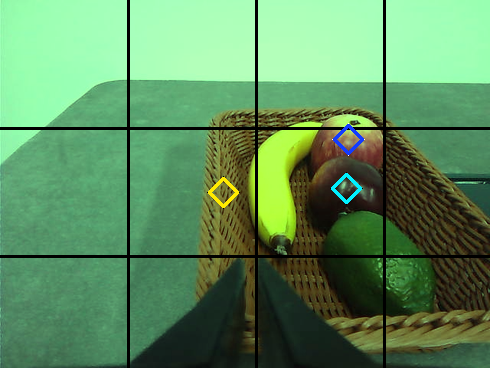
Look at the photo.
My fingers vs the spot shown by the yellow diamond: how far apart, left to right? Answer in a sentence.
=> Relative to the jaws, the side-to-side position of the spot shown by the yellow diamond is 22 millimetres to the left.
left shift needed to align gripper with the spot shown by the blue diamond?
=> No.
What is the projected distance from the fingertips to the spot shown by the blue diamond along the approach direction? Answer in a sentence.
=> For the fingertips to be even with the spot shown by the blue diamond, the arm must advance 208 millimetres.
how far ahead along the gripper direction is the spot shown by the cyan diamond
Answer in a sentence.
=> Measured along the approach axis, the fingertips are short of the spot shown by the cyan diamond by 153 millimetres.
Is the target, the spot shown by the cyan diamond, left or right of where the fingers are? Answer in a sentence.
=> To grasp the spot shown by the cyan diamond, the jaws have to slide right.
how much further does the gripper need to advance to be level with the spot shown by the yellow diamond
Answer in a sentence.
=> Ignoring sideways offset, the spot shown by the yellow diamond is ahead of the fingertips along the gripper's axis by 145 millimetres.
